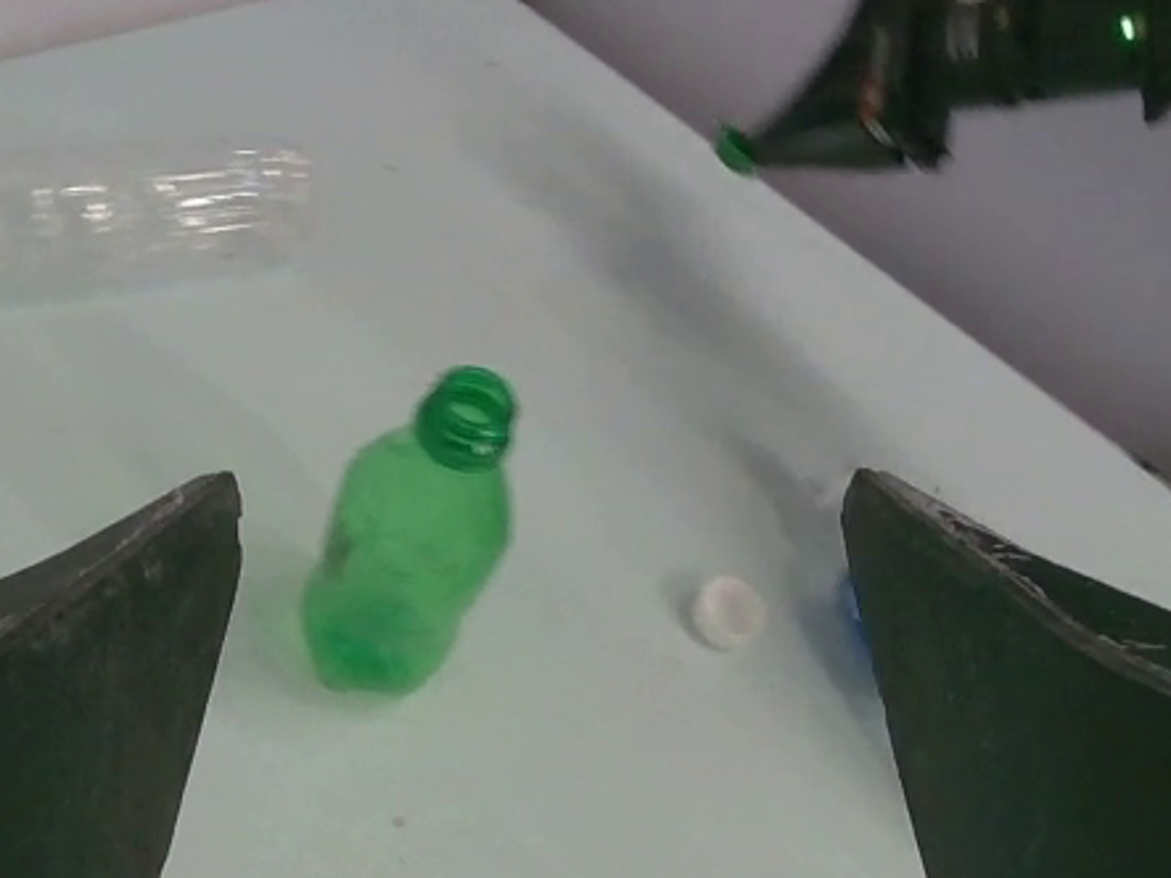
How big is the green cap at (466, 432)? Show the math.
Actual span ~ 3.0 cm
Opposite edges: (466, 368), (466, 469)
Span in pixels = 469 - 368 = 101 px
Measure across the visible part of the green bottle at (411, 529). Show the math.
Actual span ~ 5.6 cm
Opposite edges: (337, 504), (497, 559)
Span in pixels = sqrt((497 - 337)**2 + (559 - 504)**2) = 169 px
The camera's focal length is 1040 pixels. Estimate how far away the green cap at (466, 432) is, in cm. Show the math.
Depth = focal length * actual span / span in pixels = 1040 * 3.0 / 101 = 30.9 cm
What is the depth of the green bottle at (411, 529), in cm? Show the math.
Depth = focal length * actual span / span in pixels = 1040 * 5.6 / 169 = 34.5 cm
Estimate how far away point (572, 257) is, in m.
0.633
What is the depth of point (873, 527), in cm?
13.5
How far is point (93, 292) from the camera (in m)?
0.493
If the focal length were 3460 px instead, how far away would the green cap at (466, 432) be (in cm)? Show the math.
Depth = focal length * actual span / span in pixels = 3460 * 3.0 / 101 = 102.8 cm
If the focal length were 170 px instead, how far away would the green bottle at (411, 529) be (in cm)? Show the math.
Depth = focal length * actual span / span in pixels = 170 * 5.6 / 169 = 5.6 cm
